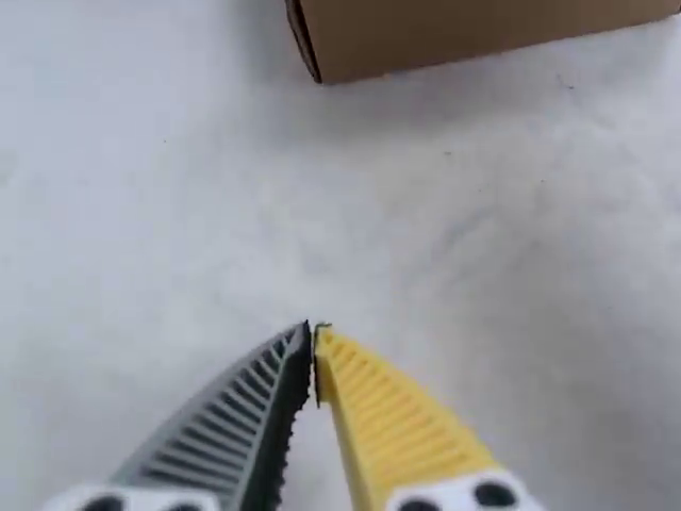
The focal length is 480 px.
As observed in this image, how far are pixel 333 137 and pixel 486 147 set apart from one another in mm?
61

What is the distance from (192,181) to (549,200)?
141 millimetres

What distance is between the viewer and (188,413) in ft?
0.316

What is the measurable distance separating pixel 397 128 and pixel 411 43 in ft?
0.110

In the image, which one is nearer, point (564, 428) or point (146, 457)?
point (146, 457)

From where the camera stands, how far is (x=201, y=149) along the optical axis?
0.678 ft

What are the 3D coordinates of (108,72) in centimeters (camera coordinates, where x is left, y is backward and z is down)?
(11.3, -23.4, -9.0)

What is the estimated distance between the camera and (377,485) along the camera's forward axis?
8.2cm

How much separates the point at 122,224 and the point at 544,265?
0.535ft

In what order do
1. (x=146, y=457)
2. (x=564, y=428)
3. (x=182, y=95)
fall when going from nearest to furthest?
(x=146, y=457) → (x=564, y=428) → (x=182, y=95)

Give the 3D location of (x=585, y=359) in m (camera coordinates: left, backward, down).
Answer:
(-0.076, -0.151, 0.032)

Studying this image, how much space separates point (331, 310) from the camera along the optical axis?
170 mm

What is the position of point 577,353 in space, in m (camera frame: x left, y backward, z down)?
(-0.074, -0.152, 0.030)

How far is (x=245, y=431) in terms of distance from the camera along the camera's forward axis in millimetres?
92

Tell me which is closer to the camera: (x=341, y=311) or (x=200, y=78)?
(x=341, y=311)

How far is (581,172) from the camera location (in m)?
0.177

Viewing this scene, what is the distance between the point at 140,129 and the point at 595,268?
0.635 feet

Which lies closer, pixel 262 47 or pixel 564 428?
pixel 564 428

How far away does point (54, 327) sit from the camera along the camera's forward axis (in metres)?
0.183

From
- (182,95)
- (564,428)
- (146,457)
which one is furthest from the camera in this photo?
(182,95)

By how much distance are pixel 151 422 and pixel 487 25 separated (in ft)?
0.634

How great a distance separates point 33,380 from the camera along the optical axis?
17.6cm

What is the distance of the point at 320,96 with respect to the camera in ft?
0.685
